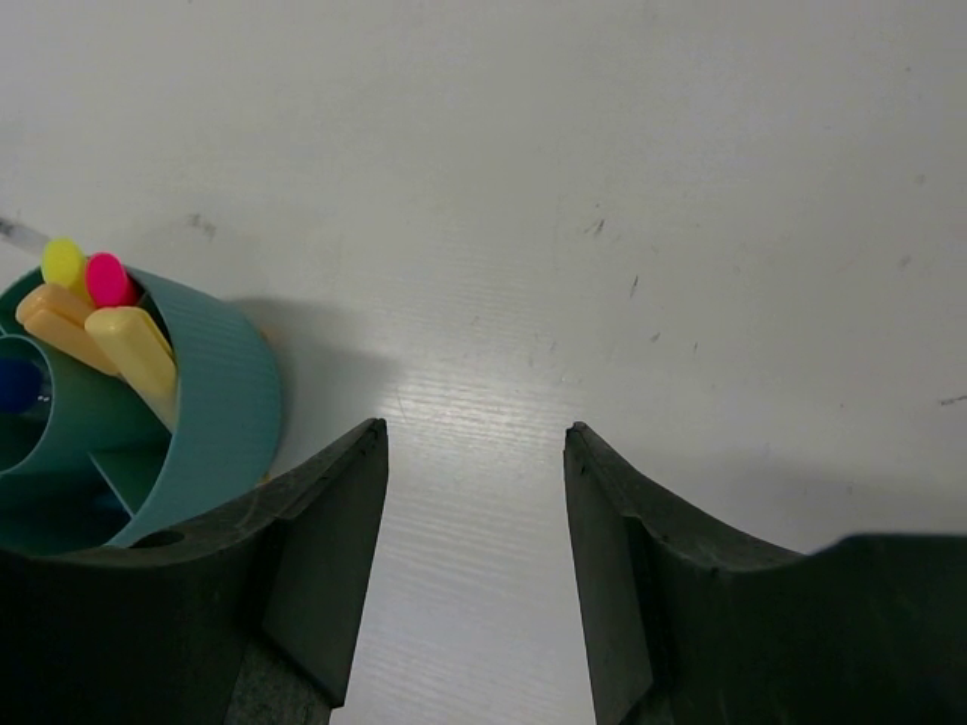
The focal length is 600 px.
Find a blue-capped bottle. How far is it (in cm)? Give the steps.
Position in the image: (24, 384)
Endpoints: (25, 360), (25, 419)
Apparent span = 419 - 360 = 59 px
True span ~ 2.6 cm
Distance = focal length * true span / apparent span = 600 * 2.6 / 59 = 26.4 cm
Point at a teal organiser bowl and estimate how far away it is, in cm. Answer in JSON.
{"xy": [112, 467], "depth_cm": 27.2}
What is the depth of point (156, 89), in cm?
41.7
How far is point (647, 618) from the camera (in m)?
0.066
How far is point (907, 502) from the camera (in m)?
0.256
